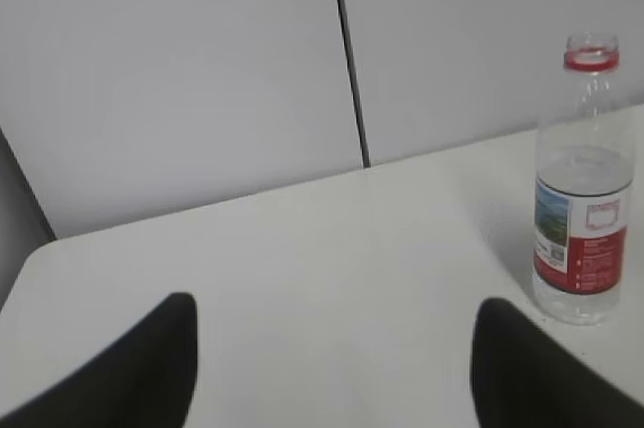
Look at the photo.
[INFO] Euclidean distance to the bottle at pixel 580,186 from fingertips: 287 millimetres
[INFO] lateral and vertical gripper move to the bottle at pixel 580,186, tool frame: 157 millimetres to the right; 63 millimetres down
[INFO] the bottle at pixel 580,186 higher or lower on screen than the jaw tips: higher
